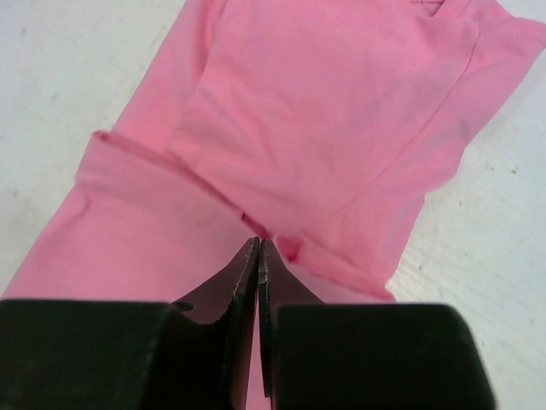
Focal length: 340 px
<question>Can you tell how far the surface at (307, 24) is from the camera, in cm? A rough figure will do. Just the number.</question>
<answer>26</answer>
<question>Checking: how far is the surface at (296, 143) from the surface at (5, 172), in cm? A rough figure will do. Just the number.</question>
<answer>23</answer>
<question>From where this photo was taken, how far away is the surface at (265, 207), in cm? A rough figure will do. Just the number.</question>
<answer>24</answer>
